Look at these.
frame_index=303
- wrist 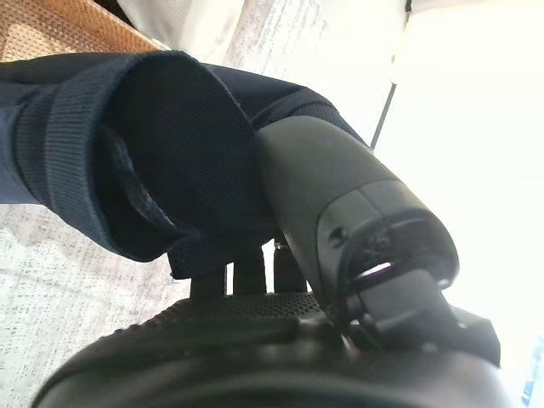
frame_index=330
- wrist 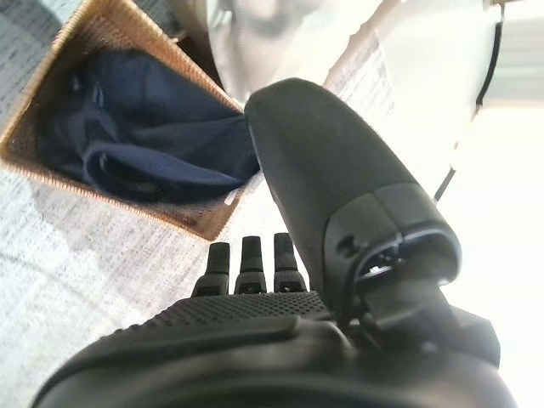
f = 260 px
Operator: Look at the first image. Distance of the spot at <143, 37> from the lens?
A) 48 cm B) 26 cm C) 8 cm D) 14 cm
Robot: A
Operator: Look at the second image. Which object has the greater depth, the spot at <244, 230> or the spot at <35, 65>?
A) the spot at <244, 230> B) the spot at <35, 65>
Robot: A
